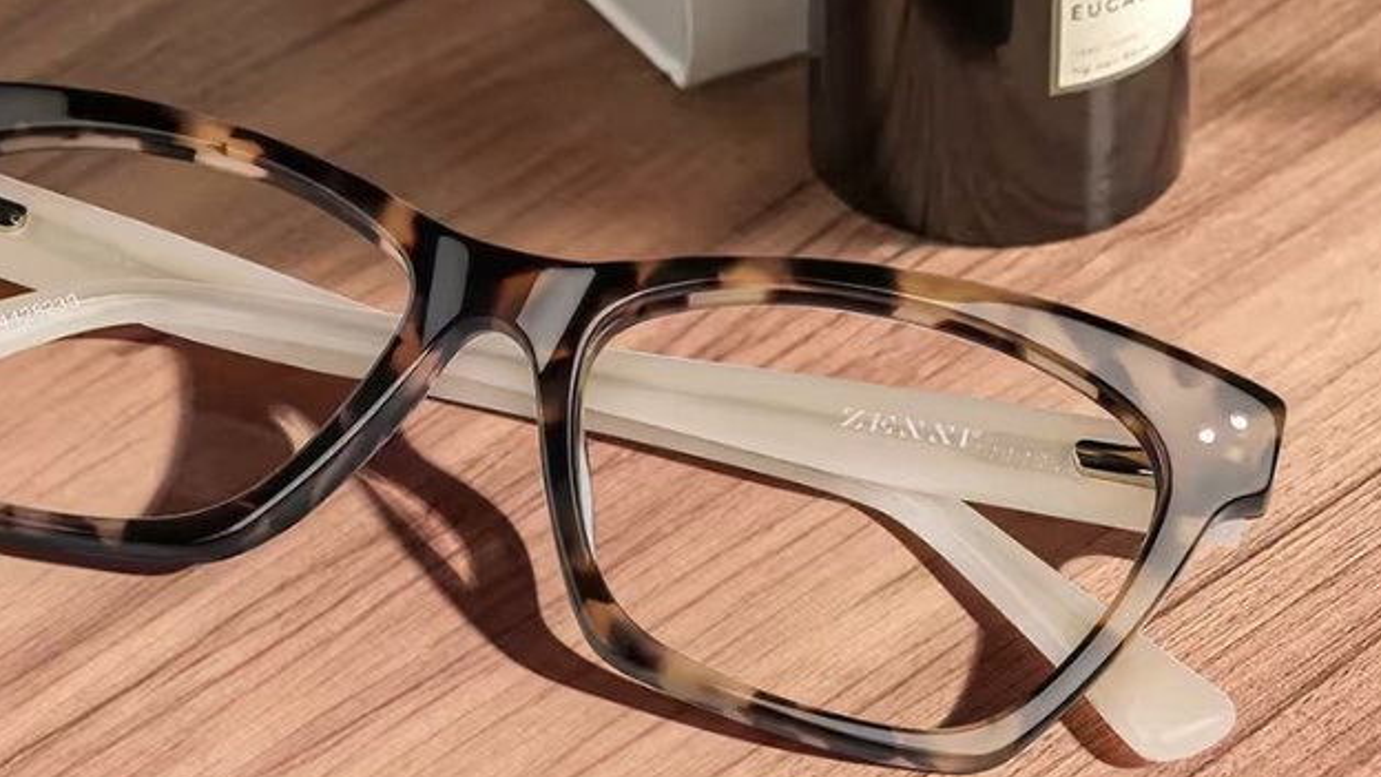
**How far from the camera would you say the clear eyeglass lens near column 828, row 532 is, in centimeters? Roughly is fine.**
I'd estimate 36 centimeters.

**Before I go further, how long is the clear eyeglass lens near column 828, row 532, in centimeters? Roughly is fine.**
Maybe 5 centimeters.

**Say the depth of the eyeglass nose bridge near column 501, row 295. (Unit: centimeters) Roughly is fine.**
It's about 37 centimeters away.

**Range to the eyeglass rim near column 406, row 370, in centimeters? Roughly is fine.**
About 37 centimeters from the camera.

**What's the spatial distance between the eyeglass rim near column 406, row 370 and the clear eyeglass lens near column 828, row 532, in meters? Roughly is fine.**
Best guess: 0.04 meters.

